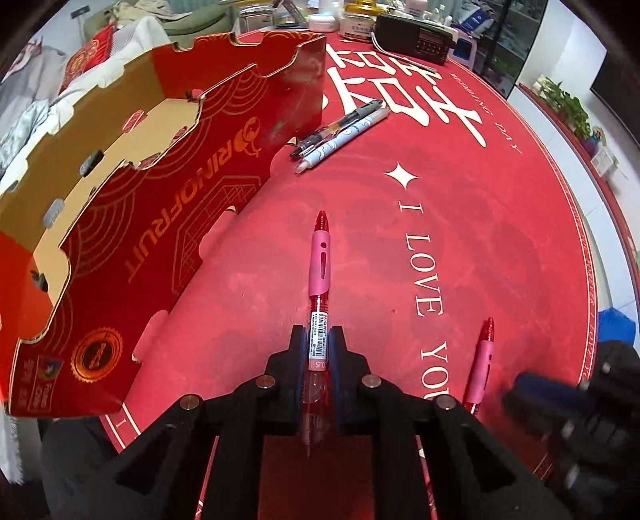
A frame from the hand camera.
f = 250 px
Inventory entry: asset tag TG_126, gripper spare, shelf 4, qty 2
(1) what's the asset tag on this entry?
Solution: TG_126
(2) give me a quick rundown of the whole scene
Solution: A red round-edged table with white lettering holds several pens and an open red cardboard box on the left. Black gripper jaws reach in from the bottom around a pen in the middle. Jars and a dark device sit at the back of the table, with a green plant off to the right.
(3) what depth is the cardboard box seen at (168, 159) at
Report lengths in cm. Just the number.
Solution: 7.9
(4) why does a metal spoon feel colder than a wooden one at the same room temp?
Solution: Metal conducts heat away from your hand faster than wood does.
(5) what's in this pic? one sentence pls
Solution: A black gripper is positioned around a red and pink pen on a red tabletop, with an open cardboard box and other pens nearby.
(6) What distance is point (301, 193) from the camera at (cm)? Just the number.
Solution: 16.3
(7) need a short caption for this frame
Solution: Gripper over a pen on a red table
